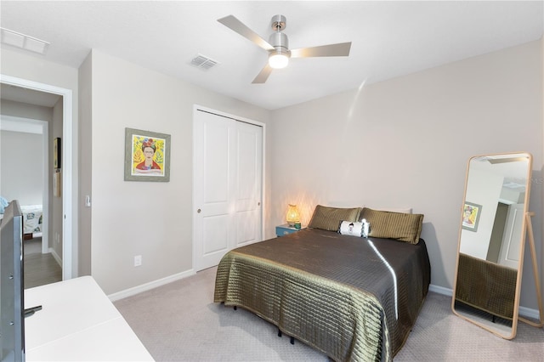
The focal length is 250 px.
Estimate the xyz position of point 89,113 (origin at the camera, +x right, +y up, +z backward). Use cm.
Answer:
(-180, 67, -247)

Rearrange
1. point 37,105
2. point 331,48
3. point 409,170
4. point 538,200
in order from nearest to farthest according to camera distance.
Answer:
1. point 331,48
2. point 538,200
3. point 409,170
4. point 37,105

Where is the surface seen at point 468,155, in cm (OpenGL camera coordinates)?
(204, 27, -259)

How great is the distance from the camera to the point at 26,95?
3383 mm

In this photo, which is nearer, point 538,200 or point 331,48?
point 331,48

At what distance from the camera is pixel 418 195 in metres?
2.89

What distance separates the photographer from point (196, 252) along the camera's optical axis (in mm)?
3338

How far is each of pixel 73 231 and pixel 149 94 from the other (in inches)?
68.7

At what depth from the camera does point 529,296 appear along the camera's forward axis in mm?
2264

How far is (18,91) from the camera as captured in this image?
3203mm

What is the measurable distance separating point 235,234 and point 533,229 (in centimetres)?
341

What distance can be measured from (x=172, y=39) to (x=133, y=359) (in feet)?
7.83

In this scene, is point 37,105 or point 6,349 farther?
point 37,105

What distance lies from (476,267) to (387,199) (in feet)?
3.59

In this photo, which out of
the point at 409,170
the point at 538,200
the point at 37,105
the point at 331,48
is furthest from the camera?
the point at 37,105

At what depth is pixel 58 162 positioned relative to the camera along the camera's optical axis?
3.64 m

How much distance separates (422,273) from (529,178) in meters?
1.19

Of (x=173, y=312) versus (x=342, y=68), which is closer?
(x=173, y=312)

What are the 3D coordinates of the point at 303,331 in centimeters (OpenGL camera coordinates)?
(22, -105, -174)

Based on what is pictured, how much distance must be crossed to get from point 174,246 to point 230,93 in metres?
2.20

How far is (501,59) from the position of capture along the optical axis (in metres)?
2.42

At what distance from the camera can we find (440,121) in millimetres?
2760

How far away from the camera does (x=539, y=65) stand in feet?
7.30
